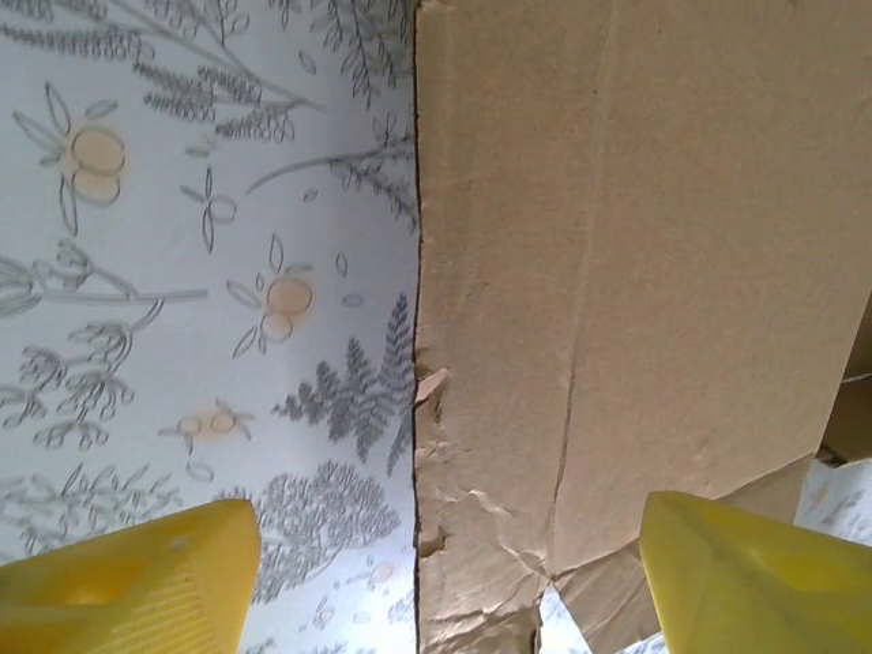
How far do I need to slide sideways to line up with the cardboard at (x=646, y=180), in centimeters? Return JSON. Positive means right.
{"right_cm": 5.5}
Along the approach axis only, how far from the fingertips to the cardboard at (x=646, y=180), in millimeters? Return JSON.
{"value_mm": 80}
